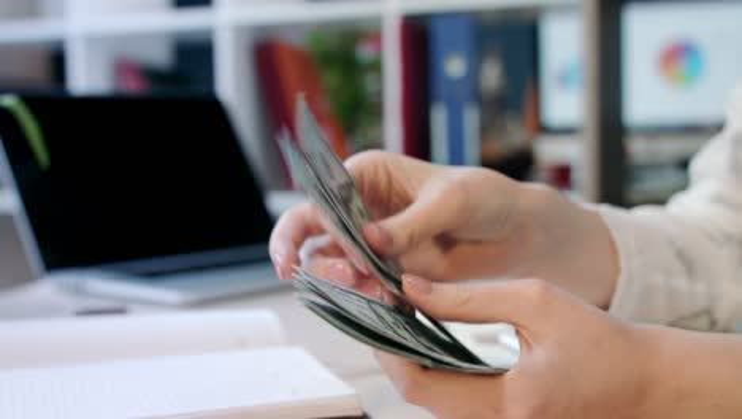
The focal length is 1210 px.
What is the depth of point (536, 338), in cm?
101.9
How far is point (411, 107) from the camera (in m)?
2.244
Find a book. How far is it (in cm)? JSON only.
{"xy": [454, 89], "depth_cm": 223.7}
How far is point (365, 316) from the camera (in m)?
1.038
